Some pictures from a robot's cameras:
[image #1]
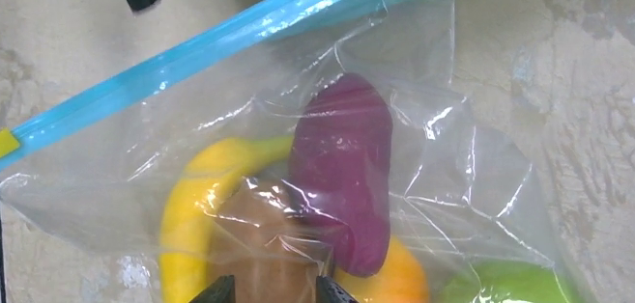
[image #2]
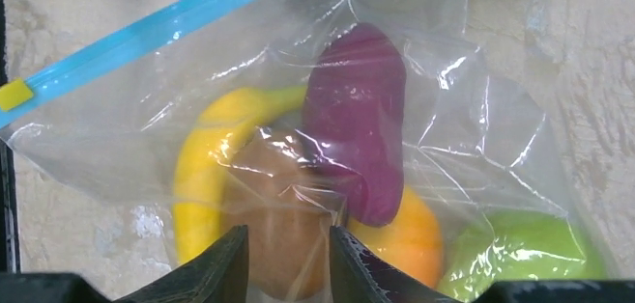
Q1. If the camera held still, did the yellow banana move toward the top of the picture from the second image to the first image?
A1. no

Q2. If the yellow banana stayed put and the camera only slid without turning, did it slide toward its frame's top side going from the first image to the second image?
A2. no

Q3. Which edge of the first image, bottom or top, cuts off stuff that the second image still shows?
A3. bottom

